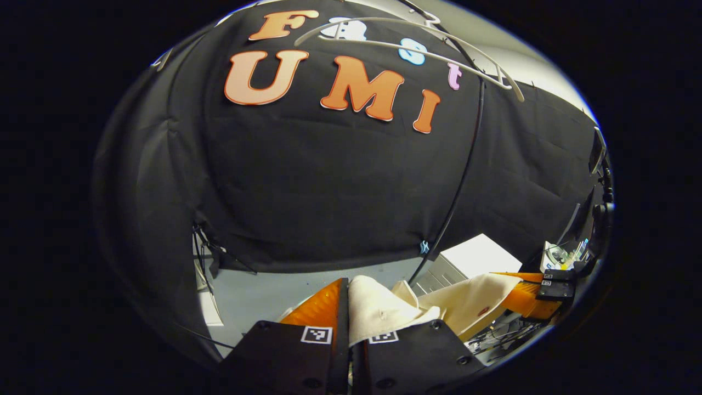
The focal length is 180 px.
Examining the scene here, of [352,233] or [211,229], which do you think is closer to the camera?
[211,229]

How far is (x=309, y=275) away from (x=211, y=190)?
86.5 centimetres

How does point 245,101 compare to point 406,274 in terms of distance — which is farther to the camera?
point 406,274

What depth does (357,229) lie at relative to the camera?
40.60 inches

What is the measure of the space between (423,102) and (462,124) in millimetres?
335

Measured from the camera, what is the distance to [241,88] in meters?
0.471

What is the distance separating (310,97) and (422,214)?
104.3 cm

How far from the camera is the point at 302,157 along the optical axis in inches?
28.75

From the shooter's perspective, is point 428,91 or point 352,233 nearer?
point 428,91

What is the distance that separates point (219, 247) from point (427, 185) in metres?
1.327

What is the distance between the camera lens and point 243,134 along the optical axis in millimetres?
592

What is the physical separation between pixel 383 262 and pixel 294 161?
1.060 m

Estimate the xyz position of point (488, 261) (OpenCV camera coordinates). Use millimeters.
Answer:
(645, 333, 581)

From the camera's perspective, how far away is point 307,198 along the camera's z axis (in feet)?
2.763

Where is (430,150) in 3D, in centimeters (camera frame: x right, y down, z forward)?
(44.7, -31.6, 88.5)

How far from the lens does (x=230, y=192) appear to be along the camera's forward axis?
702 mm

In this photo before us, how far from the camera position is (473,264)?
1.883ft

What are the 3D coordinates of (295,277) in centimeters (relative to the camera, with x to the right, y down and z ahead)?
(-37.4, 59.8, 102.7)

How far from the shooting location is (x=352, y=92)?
628 mm

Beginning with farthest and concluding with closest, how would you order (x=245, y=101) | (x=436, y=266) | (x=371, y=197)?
(x=371, y=197)
(x=436, y=266)
(x=245, y=101)

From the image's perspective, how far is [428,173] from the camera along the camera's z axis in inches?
37.92

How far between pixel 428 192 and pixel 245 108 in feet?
3.675

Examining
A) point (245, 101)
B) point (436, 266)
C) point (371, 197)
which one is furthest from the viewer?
point (371, 197)
